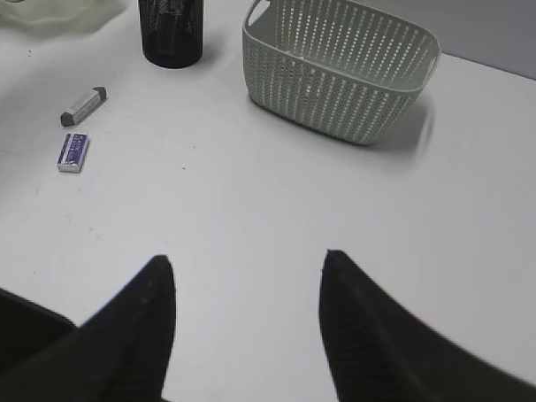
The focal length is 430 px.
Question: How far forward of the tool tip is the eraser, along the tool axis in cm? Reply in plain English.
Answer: The forward offset of the eraser from the gripper's fingertips along the gripper's pointing direction is 32.0 cm.

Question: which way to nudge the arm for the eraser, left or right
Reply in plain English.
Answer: With the gripper as reference, the eraser sits to the left.

